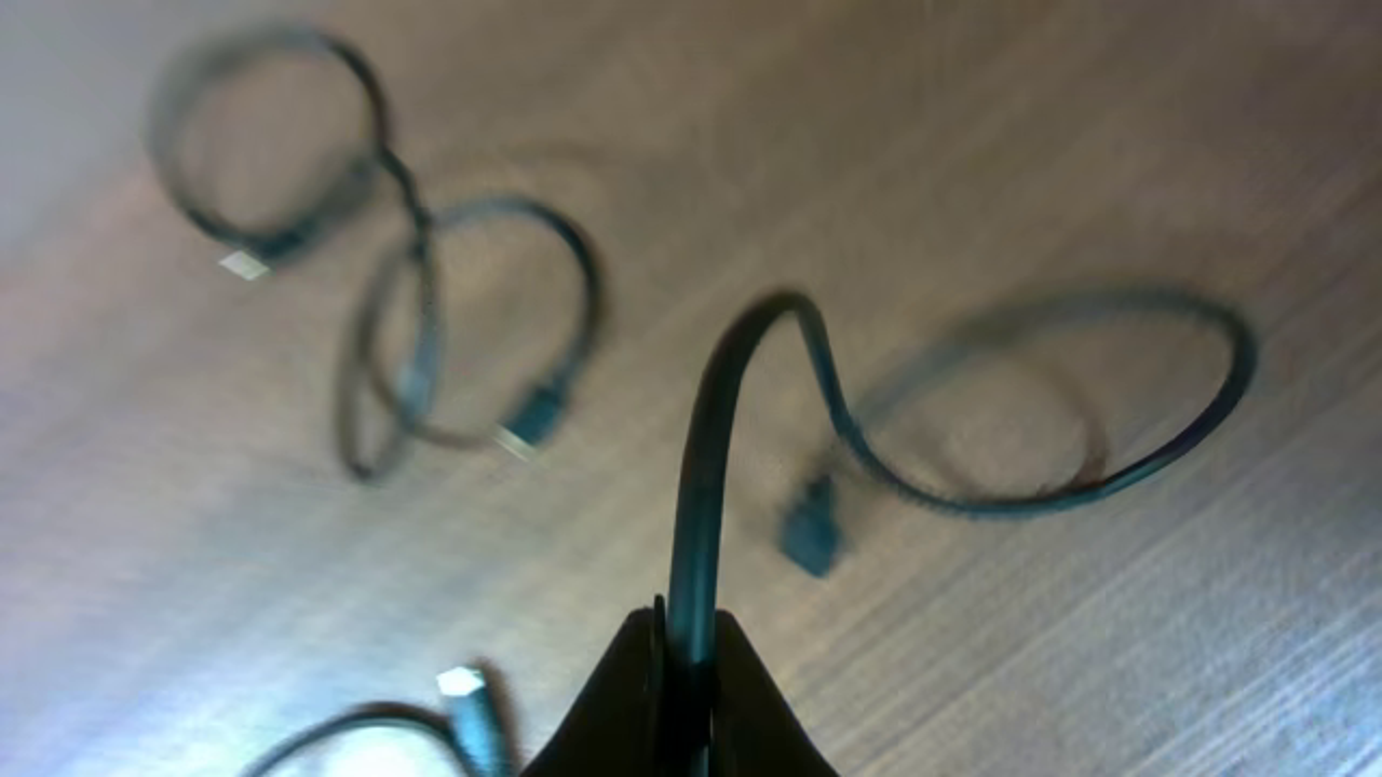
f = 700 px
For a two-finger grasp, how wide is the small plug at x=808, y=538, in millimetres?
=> I'd estimate 20 mm.
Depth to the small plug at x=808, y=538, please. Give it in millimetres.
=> 244 mm, roughly.
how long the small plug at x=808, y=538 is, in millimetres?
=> It's 29 mm long.
